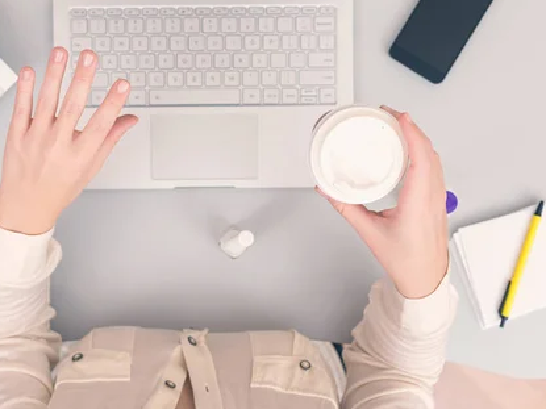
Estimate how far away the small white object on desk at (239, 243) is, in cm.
87.0
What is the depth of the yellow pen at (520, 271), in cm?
89.0
